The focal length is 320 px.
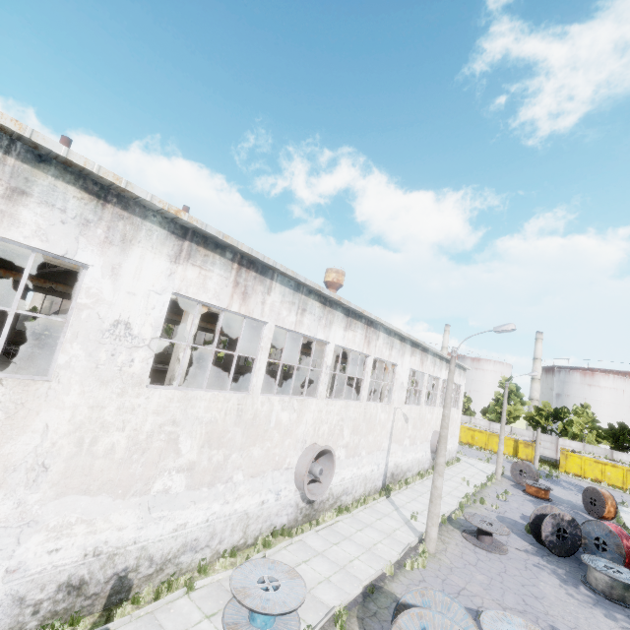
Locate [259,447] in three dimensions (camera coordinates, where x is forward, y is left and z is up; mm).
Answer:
(11500, 2030, -4834)

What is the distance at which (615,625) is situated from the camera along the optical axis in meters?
11.1

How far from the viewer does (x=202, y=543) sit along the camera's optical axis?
9828 millimetres

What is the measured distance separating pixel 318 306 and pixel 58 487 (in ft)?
32.5

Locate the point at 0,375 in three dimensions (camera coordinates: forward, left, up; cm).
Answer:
(621, 620, -119)

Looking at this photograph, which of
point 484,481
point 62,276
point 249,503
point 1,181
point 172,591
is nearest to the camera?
point 1,181

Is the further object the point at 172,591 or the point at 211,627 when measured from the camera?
the point at 172,591

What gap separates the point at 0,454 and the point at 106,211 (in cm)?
543

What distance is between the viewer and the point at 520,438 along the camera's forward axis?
43.3 meters

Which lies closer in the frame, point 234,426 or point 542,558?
point 234,426

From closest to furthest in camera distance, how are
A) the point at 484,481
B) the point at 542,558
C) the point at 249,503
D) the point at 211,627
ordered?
1. the point at 211,627
2. the point at 249,503
3. the point at 542,558
4. the point at 484,481

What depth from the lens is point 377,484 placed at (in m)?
19.3

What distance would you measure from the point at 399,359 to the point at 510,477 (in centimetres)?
2114

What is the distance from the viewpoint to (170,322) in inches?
1078

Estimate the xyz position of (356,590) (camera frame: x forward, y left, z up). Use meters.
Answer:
(10.05, -1.34, -8.78)

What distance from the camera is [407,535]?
1466 cm

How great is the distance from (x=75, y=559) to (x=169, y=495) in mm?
2244

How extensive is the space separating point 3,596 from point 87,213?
8.01 m

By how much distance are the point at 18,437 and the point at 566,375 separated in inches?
3582

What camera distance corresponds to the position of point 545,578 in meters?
13.4

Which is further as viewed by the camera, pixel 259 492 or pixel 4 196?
pixel 259 492

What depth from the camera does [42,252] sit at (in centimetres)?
661

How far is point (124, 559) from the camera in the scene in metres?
8.05
